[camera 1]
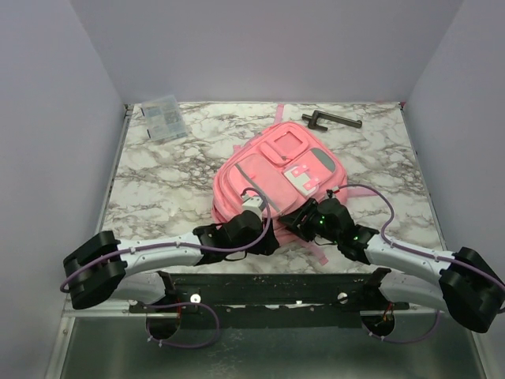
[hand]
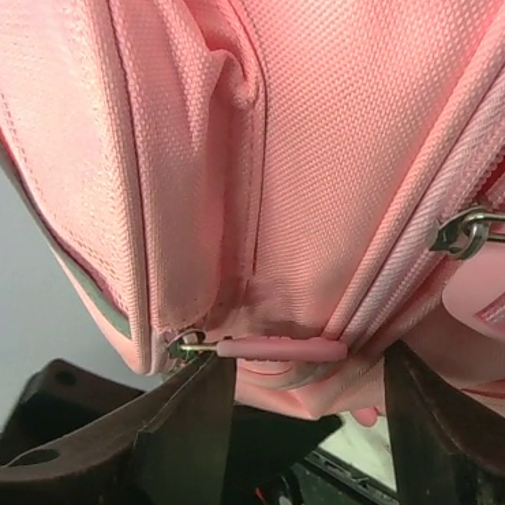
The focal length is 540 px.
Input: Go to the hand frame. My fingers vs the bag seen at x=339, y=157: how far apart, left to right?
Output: right: 0.7 centimeters
